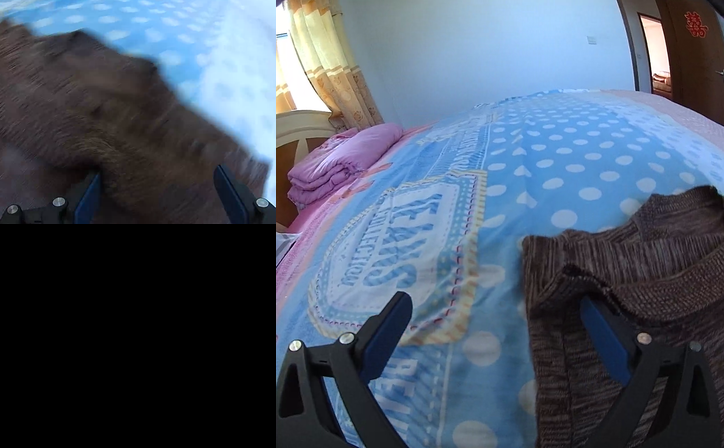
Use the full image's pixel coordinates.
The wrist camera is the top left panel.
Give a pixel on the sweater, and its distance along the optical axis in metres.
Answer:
[72, 109], 0.143 metres

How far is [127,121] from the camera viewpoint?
0.491 feet

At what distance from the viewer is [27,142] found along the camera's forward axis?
12.1 cm

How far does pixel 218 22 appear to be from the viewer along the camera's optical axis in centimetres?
39.2

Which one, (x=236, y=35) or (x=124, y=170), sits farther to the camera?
(x=236, y=35)

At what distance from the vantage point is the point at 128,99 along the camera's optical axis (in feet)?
0.537

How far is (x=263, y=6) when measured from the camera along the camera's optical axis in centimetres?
125.9

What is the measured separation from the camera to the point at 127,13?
290 millimetres

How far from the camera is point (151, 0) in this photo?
0.362m

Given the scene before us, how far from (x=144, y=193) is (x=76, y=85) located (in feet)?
0.375

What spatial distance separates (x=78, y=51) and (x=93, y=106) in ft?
0.283

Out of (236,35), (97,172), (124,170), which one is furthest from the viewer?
(236,35)

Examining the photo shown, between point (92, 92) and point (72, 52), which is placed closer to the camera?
point (92, 92)

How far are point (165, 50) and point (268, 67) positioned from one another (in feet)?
0.983

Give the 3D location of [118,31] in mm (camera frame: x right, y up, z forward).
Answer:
(-32, 120, 243)

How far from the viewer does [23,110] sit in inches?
5.20

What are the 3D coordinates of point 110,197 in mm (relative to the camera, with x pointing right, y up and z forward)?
(-21, -61, 115)

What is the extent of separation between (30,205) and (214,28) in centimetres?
44.5
